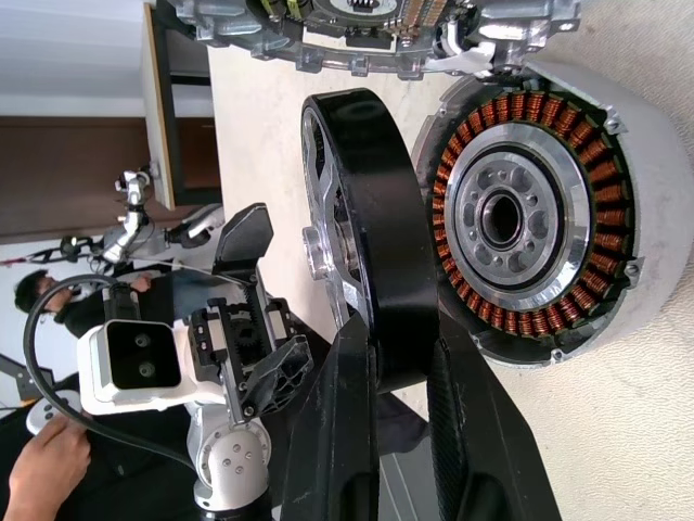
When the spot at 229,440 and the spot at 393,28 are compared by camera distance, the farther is the spot at 229,440.
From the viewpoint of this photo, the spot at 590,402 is 15 cm away.
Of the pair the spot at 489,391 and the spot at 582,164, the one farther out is the spot at 582,164.
